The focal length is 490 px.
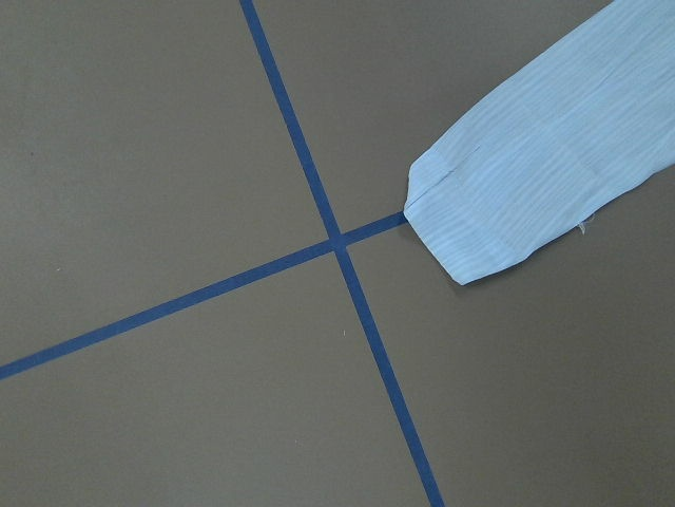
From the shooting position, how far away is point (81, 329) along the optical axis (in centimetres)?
38.9

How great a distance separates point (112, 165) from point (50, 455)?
235 mm

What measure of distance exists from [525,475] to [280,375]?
19.9 cm

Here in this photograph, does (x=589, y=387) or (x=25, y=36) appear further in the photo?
(x=25, y=36)

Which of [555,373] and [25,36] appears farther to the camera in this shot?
[25,36]

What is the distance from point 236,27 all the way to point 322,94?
9.0 centimetres

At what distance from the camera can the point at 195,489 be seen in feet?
1.237

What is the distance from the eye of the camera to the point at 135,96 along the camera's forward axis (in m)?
0.400

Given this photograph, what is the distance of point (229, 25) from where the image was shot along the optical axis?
40.0 cm

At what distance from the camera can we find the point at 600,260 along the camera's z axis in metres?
0.373

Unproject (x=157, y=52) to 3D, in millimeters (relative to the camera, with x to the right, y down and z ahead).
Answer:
(-148, -167, 401)

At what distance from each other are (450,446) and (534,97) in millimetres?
276

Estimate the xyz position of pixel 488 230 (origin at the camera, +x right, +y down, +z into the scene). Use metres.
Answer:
(0.116, -0.020, 0.376)

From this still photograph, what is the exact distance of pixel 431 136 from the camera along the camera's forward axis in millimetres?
386

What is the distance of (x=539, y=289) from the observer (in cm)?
37.4

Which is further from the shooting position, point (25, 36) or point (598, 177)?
point (25, 36)

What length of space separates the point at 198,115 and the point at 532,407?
1.131ft

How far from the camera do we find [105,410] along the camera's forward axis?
1.260 feet

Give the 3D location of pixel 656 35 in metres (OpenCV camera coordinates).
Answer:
(0.250, -0.173, 0.382)

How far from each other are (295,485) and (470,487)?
0.132 meters

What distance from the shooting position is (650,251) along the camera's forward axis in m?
0.372
